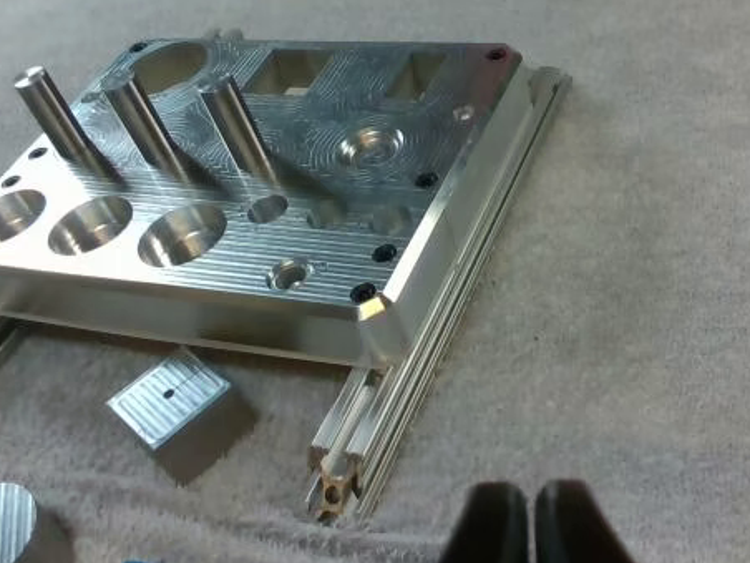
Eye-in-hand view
Tell me if the square grey block at (180, 407) is wider than 9 cm.
[a] No
[b] Yes
a
From where this photo was taken, how far away is the square grey block at (180, 407)?
[a] 256 cm
[b] 76 cm
[c] 140 cm
[d] 42 cm
d
Depth estimate for the round grooved disc, please.
[a] 70 cm
[b] 130 cm
[c] 38 cm
[d] 241 cm
c
Estimate the distance that separates the round grooved disc at (4, 555) and the cylinder at (221, 95).
[a] 21 cm
[b] 42 cm
[c] 84 cm
[d] 10 cm
a
